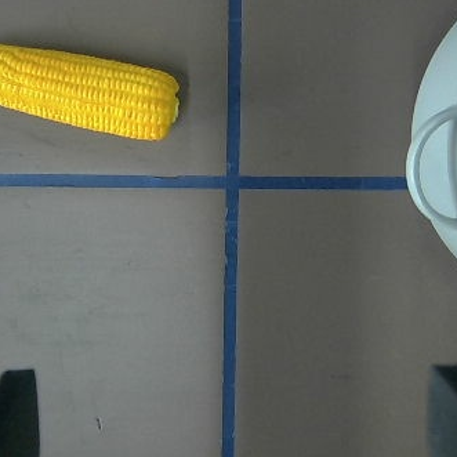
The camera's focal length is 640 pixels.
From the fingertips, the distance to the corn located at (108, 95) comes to 30 cm.
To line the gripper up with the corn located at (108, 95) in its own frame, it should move 6 cm left and 7 cm up.
